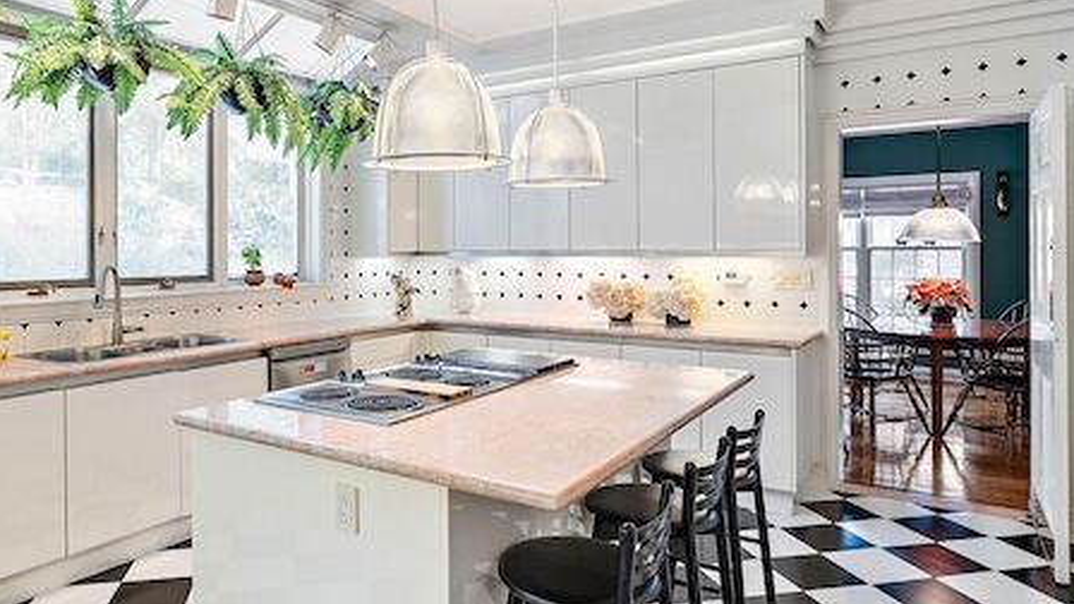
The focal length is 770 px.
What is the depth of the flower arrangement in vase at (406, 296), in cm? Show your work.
Opposite edges: (402, 271), (408, 319)
Physical span ≈ 31.9 cm
Span in pixels = √((408 − 402)² + (319 − 271)²) = 48 px
Distance from the camera = focal length × physical span / span in pixels = 770 × 31.9 / 48 = 511.7 cm
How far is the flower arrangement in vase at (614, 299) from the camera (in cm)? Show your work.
Opposite edges: (584, 297), (645, 297)
Physical span ≈ 35.2 cm
Span in pixels = 645 − 584 = 61 px
Distance from the camera = focal length × physical span / span in pixels = 770 × 35.2 / 61 = 444.3 cm
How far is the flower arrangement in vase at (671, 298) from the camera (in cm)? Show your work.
Opposite edges: (647, 300), (703, 300)
Physical span ≈ 31.7 cm
Span in pixels = 703 − 647 = 56 px
Distance from the camera = focal length × physical span / span in pixels = 770 × 31.7 / 56 = 435.9 cm
